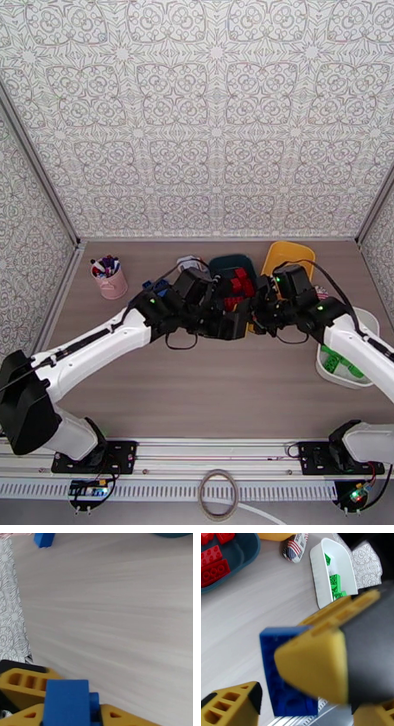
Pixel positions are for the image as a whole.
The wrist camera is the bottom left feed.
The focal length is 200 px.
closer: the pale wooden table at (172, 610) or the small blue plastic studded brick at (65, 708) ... The small blue plastic studded brick.
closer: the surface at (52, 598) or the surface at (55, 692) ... The surface at (55, 692).
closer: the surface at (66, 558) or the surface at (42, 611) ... The surface at (66, 558).
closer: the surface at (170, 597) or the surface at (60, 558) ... The surface at (170, 597).
